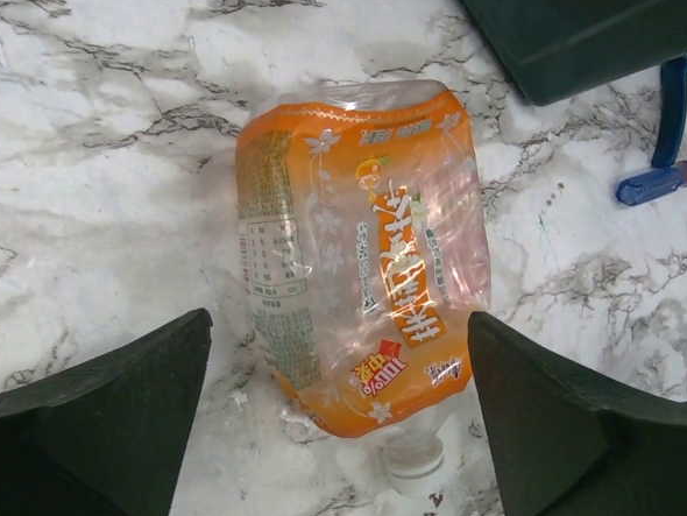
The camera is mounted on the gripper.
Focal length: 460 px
Prompt: delta depth the surface at <654, 322> vs the surface at <1, 181>?
[1] 29.2 centimeters
[2] 44.4 centimeters
[3] 12.7 centimeters
[4] 19.3 centimeters
Response: 4

Prompt: At what distance from the camera does the surface at <222, 23> appear?
[1] 22.5 centimeters
[2] 14.0 centimeters
Response: 1

Prompt: Of the two, the surface at <48, 507> and the surface at <160, 483>, which one is farther back?
[1] the surface at <48, 507>
[2] the surface at <160, 483>
Response: 2

Prompt: Estimate how far from the lens the surface at <477, 294> is.
[1] 35.7 centimeters
[2] 22.2 centimeters
[3] 13.8 centimeters
Response: 2

Prompt: From this vantage point, how far off is the surface at <589, 317>?
[1] 65.8 centimeters
[2] 8.5 centimeters
[3] 16.8 centimeters
[4] 33.3 centimeters
Response: 4

Prompt: If you measured straight from the surface at <222, 23> to the surface at <160, 483> with a ruler, what would you get?
[1] 63.8 centimeters
[2] 36.1 centimeters
[3] 20.4 centimeters
[4] 11.6 centimeters
Response: 3

